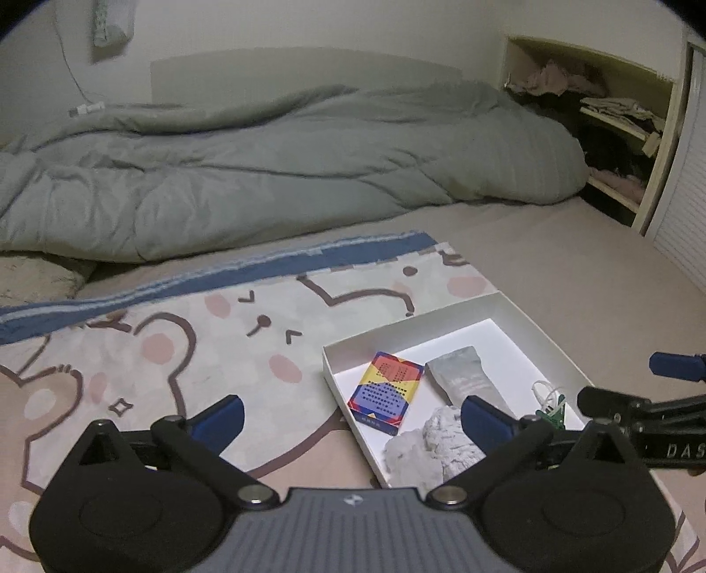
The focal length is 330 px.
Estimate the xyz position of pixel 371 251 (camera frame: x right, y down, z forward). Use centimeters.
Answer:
(3.4, -12.5, 58.2)

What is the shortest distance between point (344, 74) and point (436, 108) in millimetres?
345

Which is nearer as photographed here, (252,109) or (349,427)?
(349,427)

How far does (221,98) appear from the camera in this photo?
0.820m

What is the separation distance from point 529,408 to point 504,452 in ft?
1.125

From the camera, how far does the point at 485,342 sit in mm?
436

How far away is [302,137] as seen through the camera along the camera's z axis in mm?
652

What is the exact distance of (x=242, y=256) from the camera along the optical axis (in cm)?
57.6

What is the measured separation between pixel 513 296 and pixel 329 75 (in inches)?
37.47

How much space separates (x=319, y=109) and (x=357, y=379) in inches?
32.00

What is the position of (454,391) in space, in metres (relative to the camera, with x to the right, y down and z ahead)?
(0.114, 0.079, 0.348)

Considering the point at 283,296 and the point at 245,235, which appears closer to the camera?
the point at 283,296

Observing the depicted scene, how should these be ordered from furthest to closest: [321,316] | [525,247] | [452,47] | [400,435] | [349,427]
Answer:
[452,47] → [525,247] → [321,316] → [349,427] → [400,435]

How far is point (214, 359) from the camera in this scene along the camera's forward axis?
1.256ft

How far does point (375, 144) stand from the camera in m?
0.673

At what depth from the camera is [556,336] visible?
472mm

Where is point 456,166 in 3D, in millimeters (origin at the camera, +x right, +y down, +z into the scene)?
(261, -387, 733)

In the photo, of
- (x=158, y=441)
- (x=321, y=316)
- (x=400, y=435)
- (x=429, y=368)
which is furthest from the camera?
(x=321, y=316)

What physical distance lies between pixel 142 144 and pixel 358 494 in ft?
2.727

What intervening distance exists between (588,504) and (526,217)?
93.4 cm

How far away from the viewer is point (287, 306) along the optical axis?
451 millimetres

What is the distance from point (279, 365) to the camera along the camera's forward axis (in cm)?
39.6

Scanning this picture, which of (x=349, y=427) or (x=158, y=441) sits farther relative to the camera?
(x=349, y=427)
